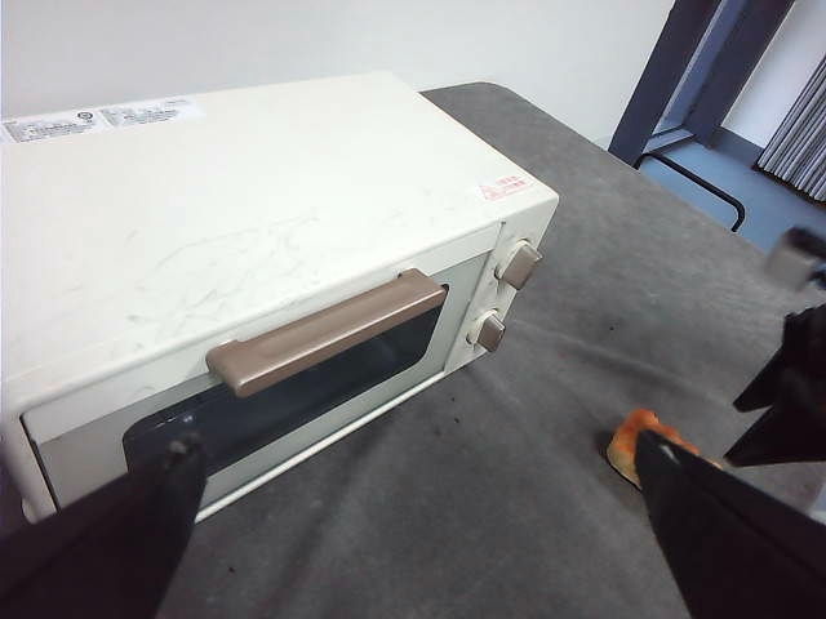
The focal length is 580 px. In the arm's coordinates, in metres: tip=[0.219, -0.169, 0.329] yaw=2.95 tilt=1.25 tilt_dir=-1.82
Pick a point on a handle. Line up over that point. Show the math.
Handle: pixel (328, 333)
Spot straight below the gripper: below the image
Gap right in the image ≈ -0.031 m
Gap up in the image ≈ 0.144 m
Image right, in the arm's axes = (cos(yaw), sin(yaw)) = (cos(2.95), sin(2.95)) = (-0.982, 0.190)
Image up, in the arm's axes = (-sin(yaw), cos(yaw)) = (-0.190, -0.982)
Move = gap right · image right + gap up · image up = -0.031 · (-0.982, 0.190) + 0.144 · (-0.190, -0.982) = (0.003, -0.147) m
Target = tip + move = (0.219, -0.169) + (0.003, -0.147) = (0.222, -0.316) m
Length of the move = √(0.003² + (-0.147)²) = 0.147 m
Already lined up (within 0.02 m)? 0.147 ≥ 0.02, so no
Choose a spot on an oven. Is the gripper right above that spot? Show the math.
Oven: pixel (232, 221)
Spot straight below the gripper: below the image
Gap right in the image ≈ -0.091 m
Gap up in the image ≈ 0.202 m
Image right, in the arm's axes = (cos(yaw), sin(yaw)) = (cos(2.95), sin(2.95)) = (-0.982, 0.190)
Image up, in the arm's axes = (-sin(yaw), cos(yaw)) = (-0.190, -0.982)
Move = gap right · image right + gap up · image up = -0.091 · (-0.982, 0.190) + 0.202 · (-0.190, -0.982) = (0.051, -0.216) m
Target = tip + move = (0.219, -0.169) + (0.051, -0.216) = (0.270, -0.385) m
Length of the move = √(0.051² + (-0.216)²) = 0.222 m
Lined up (within 0.02 m)? 0.222 ≥ 0.02, so no
